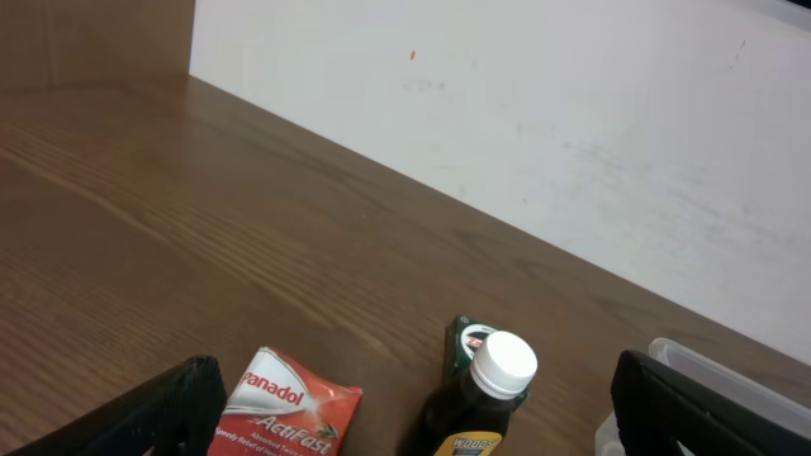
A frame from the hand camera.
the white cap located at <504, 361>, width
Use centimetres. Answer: About 2.9 cm across.
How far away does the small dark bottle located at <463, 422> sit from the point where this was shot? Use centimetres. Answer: Roughly 21.6 cm.
